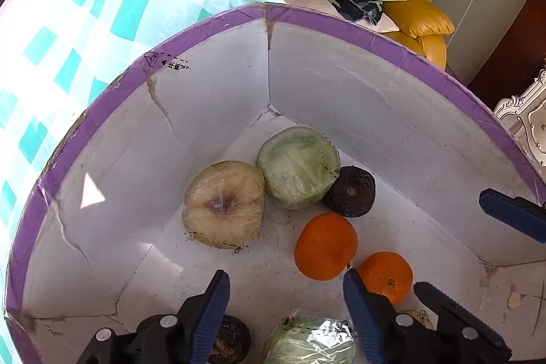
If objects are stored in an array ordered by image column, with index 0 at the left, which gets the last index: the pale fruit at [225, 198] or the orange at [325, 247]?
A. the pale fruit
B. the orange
B.

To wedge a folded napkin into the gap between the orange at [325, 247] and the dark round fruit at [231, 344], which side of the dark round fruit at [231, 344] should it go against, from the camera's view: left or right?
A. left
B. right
B.

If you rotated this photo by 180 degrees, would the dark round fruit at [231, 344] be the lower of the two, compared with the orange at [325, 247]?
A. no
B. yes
A.

